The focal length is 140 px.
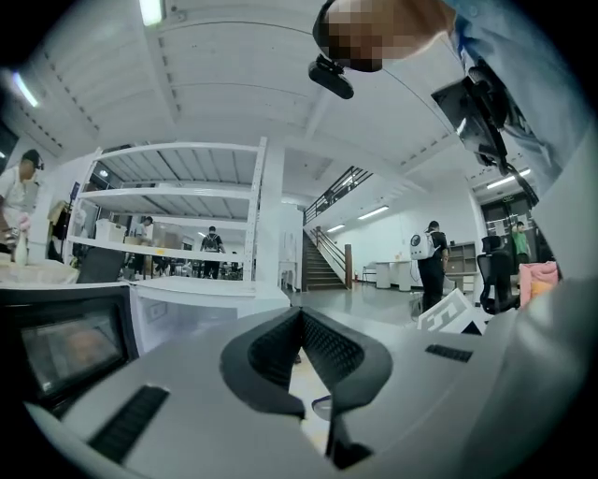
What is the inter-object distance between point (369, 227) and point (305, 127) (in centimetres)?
361.4

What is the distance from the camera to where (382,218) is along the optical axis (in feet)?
12.798

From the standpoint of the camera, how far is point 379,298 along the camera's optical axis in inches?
97.42

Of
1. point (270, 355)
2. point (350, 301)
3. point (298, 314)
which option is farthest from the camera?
point (350, 301)

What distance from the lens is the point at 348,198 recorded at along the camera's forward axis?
3.958 m

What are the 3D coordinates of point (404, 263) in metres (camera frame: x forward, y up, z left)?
(3.004, -0.591, -2.598)

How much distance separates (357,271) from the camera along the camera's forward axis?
4.572 meters

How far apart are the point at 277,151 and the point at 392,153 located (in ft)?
6.687

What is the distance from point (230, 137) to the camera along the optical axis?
62.51 inches

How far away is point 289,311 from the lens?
9.9cm

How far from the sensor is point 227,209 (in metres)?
1.156

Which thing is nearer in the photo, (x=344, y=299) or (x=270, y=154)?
(x=270, y=154)

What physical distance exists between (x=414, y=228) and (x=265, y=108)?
394.3 cm

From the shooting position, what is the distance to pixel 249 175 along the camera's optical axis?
1335 millimetres

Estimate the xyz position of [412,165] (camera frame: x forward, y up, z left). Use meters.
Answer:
(2.011, 1.367, -2.087)

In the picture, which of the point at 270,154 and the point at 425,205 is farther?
the point at 425,205

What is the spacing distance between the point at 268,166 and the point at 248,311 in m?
1.535

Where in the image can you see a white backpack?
(420, 246)
